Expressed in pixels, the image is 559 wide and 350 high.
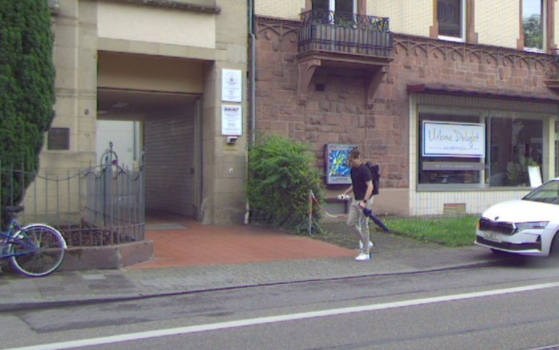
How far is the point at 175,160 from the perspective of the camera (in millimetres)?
22167

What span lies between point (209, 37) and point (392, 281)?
391 inches

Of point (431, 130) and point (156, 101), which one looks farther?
point (156, 101)

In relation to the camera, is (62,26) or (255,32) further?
(255,32)

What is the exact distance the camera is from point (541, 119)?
896 inches

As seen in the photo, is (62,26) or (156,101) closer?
(62,26)

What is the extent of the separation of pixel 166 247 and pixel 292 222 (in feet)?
12.4

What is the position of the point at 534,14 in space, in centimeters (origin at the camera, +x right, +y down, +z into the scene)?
(869, -527, 2316)

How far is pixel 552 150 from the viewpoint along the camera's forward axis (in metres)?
25.6

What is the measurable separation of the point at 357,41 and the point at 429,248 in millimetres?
7501

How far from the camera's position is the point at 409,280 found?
371 inches

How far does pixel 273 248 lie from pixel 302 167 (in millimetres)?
3362

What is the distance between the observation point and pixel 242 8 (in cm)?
1813

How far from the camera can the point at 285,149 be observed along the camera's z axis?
1594 cm

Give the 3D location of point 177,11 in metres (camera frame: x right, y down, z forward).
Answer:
(-2.36, -3.71, 17.23)

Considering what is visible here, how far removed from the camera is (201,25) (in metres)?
17.5

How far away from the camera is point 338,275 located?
33.2 feet

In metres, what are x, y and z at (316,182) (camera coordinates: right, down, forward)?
(0.82, 0.15, 15.53)

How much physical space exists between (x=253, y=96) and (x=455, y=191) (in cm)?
694

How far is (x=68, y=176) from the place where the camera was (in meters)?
16.2

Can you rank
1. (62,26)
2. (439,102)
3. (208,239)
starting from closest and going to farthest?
(208,239), (62,26), (439,102)

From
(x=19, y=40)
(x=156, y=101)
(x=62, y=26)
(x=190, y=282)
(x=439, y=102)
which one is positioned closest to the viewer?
(x=190, y=282)

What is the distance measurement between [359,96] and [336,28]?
87.3 inches
